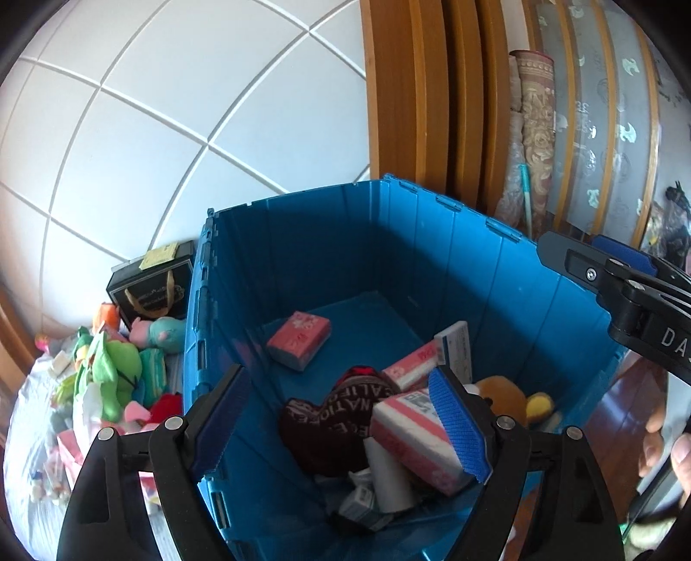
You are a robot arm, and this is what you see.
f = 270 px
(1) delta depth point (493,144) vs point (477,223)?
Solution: Point (493,144) is farther by 30.2 cm.
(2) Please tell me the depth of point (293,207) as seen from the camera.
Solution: The camera is 55.1 cm from point (293,207).
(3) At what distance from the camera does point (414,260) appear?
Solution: I'd estimate 55.4 cm.
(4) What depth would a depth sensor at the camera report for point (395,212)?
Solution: 57.7 cm.
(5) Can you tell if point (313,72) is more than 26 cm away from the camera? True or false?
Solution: true
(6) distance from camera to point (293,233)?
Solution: Approximately 57.7 cm.
